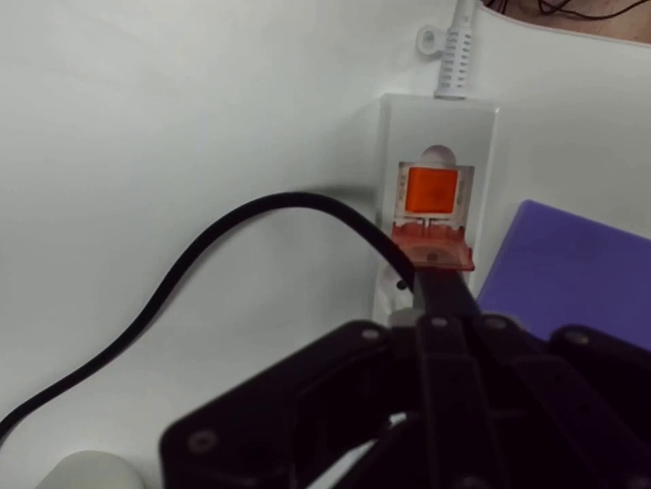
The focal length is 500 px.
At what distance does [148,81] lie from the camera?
0.246 m

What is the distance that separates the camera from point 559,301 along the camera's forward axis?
0.907ft

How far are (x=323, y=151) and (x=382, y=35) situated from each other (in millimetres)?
61

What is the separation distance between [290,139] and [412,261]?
9.3cm

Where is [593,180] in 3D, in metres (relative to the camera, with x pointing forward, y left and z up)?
(0.250, -0.139, 0.033)

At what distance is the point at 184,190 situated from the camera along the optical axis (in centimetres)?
26.4

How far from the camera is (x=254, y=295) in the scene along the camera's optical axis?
28.4 cm

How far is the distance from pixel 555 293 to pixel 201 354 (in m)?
0.208

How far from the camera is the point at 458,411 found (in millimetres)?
86

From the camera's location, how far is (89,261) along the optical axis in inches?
11.05

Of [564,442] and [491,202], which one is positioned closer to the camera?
[564,442]

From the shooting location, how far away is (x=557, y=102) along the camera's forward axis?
0.780ft

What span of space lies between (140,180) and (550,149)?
8.28 inches

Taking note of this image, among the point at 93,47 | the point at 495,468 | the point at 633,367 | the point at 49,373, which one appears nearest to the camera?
the point at 495,468

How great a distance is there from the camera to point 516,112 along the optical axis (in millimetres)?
241

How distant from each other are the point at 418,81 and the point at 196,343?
0.629 feet

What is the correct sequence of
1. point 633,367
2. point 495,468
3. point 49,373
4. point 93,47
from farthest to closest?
point 49,373 > point 93,47 > point 633,367 > point 495,468

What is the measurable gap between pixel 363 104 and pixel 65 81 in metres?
0.144

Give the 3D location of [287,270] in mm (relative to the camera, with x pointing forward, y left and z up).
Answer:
(278, 21, -15)

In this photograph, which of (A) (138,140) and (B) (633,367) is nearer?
(B) (633,367)

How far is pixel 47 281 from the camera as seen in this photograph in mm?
286

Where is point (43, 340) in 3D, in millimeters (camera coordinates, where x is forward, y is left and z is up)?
(299, 164, -56)

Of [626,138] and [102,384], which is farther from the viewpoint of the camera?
[102,384]
